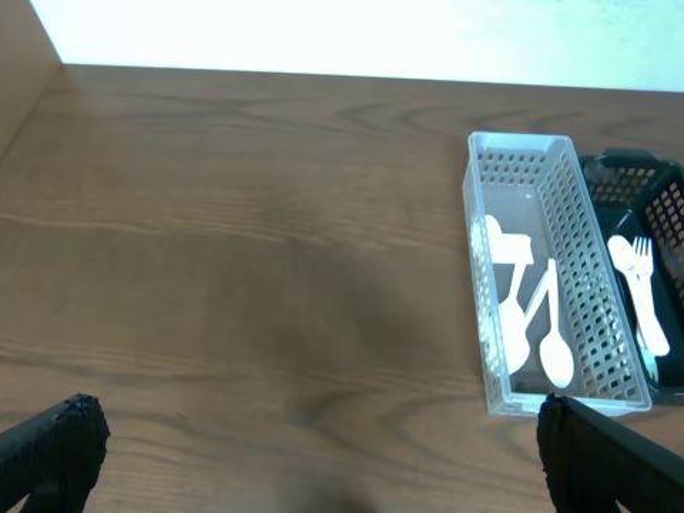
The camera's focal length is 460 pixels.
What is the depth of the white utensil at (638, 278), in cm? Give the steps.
Actual span ≈ 14.8 cm
Opposite edges: (623, 238), (667, 351)
Span in the image = √((667 - 623)² + (351 - 238)²) = 121 px
Distance from the camera = focal length × actual span / span in the image = 460 × 14.8 / 121 = 56.3 cm
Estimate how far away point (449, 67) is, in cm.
75.2
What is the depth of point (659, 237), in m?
0.56
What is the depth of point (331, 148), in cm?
69.6
